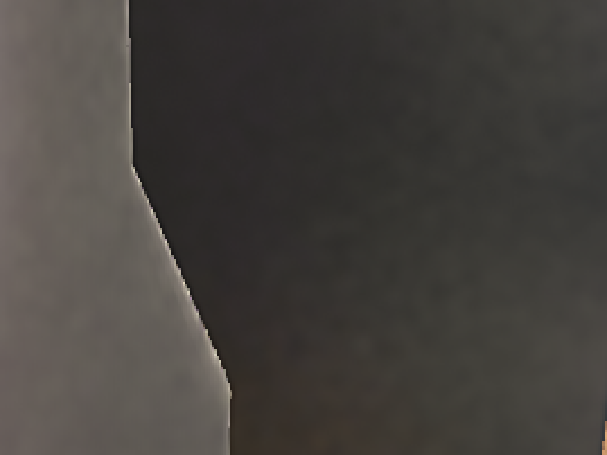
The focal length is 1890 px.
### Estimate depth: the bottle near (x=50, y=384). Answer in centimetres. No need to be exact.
37 cm from the camera.

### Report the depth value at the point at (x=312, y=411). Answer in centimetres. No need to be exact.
About 51 cm.

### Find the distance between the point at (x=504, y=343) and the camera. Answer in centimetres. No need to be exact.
52 cm, roughly.

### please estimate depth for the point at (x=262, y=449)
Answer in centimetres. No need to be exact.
It's about 51 cm away.

